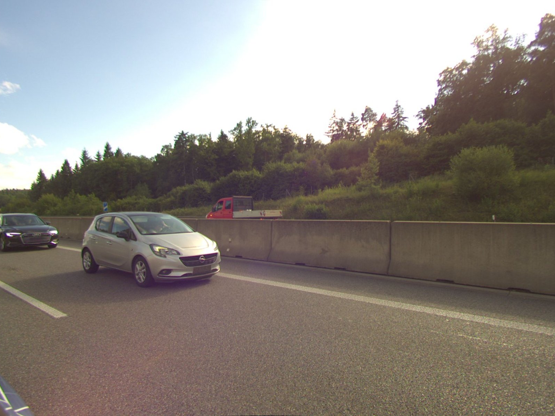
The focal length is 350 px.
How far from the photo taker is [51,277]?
26.1 ft

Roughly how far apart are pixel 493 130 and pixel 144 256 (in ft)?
121

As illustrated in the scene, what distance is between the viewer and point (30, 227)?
13844mm

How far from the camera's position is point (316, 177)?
46319 millimetres

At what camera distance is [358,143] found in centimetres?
6752

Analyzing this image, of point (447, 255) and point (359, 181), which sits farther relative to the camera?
point (359, 181)

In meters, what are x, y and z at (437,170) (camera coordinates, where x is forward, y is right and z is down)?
(37.98, 17.32, -3.91)

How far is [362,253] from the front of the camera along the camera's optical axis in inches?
319

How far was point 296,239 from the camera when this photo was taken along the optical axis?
933 cm

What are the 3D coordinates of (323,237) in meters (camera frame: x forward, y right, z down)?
(8.83, 1.17, 0.74)

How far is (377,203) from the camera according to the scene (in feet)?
104

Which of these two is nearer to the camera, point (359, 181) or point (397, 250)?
point (397, 250)

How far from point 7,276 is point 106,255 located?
9.76ft

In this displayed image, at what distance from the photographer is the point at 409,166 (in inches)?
1515

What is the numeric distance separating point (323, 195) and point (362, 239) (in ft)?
103

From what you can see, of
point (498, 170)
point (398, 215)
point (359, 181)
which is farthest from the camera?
point (359, 181)

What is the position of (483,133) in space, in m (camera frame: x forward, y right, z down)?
(33.20, 19.39, -6.81)

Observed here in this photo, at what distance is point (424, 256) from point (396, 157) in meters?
34.5

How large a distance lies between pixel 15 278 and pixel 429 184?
29524mm

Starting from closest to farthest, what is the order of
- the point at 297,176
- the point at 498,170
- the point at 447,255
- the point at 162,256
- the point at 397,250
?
the point at 162,256 < the point at 447,255 < the point at 397,250 < the point at 498,170 < the point at 297,176

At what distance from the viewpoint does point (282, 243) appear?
9643 mm

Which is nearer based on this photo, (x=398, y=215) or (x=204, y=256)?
(x=204, y=256)

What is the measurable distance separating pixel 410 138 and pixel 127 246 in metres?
62.2
